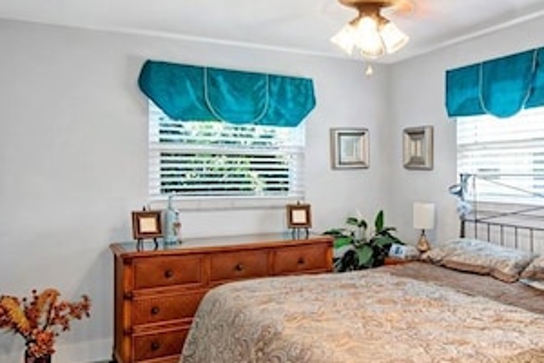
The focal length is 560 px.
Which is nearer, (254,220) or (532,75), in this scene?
(532,75)

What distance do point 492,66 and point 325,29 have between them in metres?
1.26

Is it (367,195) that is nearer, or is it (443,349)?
(443,349)

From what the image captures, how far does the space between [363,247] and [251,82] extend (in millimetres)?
1662

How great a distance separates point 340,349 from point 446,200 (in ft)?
9.30

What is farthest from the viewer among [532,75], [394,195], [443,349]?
[394,195]

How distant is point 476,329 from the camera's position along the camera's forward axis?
2.17m

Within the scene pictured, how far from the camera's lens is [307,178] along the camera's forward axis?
5.00 m

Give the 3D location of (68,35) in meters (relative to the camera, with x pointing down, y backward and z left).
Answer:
(-1.04, -4.34, 1.43)

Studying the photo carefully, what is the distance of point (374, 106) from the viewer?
527cm

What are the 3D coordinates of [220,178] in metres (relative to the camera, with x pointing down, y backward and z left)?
(-0.01, -4.74, 0.40)

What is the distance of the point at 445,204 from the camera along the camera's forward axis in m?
4.52

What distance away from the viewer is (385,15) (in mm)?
3686

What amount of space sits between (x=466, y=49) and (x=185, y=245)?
2.65 metres

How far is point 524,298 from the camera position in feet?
8.76

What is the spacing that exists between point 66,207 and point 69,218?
83 millimetres

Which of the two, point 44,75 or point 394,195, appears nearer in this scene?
point 44,75

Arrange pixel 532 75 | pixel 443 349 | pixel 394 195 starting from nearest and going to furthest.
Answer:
pixel 443 349
pixel 532 75
pixel 394 195

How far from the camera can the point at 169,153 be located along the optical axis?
460 cm

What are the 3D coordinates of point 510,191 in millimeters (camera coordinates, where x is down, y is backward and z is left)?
(73, -3880, -1755)

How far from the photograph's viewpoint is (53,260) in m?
4.27

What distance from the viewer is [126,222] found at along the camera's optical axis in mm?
4462

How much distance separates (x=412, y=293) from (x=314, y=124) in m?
2.47
